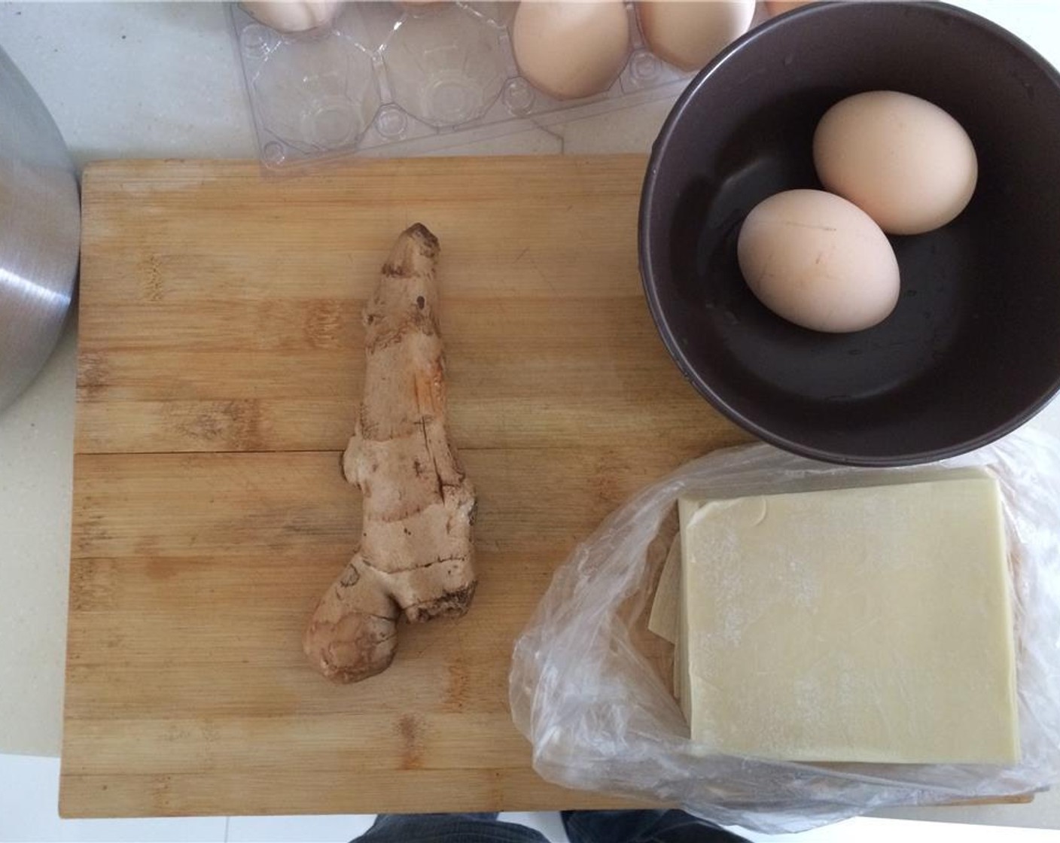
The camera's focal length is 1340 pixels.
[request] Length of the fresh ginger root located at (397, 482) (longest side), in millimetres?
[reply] Looks like 158 mm.
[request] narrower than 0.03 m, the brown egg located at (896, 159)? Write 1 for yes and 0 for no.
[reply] 0
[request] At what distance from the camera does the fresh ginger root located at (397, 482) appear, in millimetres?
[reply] Looks like 473 mm.
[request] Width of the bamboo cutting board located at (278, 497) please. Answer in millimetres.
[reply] Probably around 265 mm.
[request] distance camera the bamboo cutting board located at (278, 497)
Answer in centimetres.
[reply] Maybe 49.7 cm.
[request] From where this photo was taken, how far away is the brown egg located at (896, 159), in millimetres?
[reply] It's about 451 mm away.
